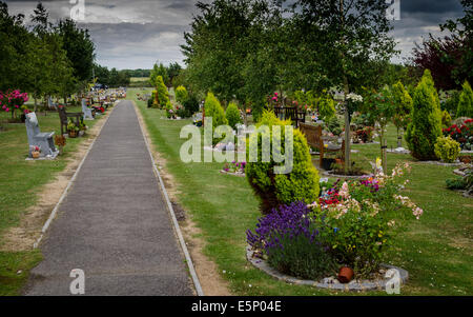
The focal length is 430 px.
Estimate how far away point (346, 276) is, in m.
6.371
